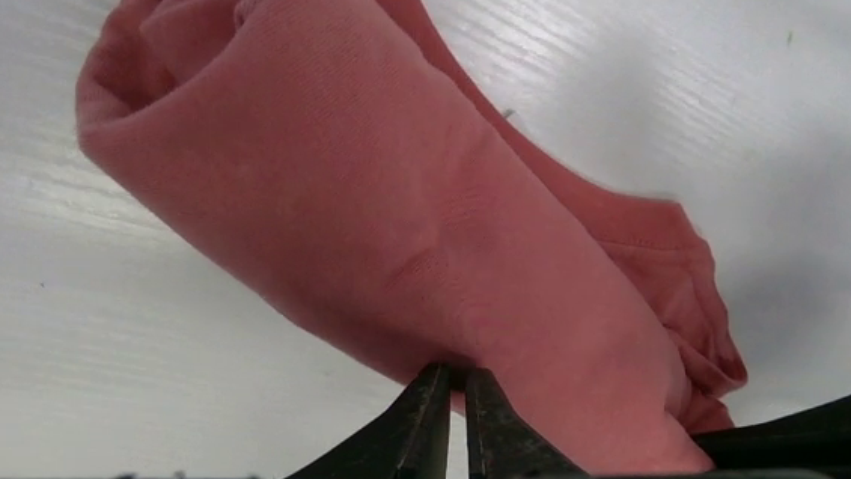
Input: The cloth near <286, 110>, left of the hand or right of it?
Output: Relative to my fingers, the cloth near <286, 110> is on my left.
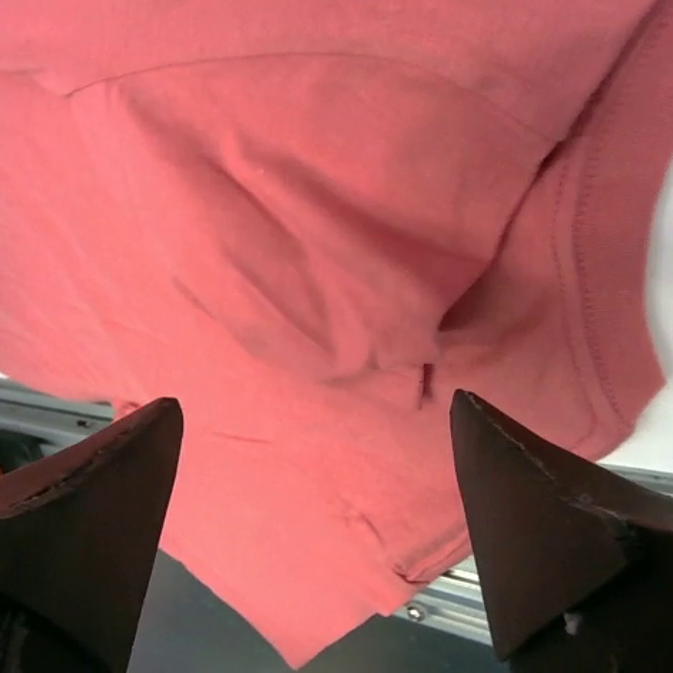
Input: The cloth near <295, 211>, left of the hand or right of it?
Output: Relative to my fingers, the cloth near <295, 211> is on my left.
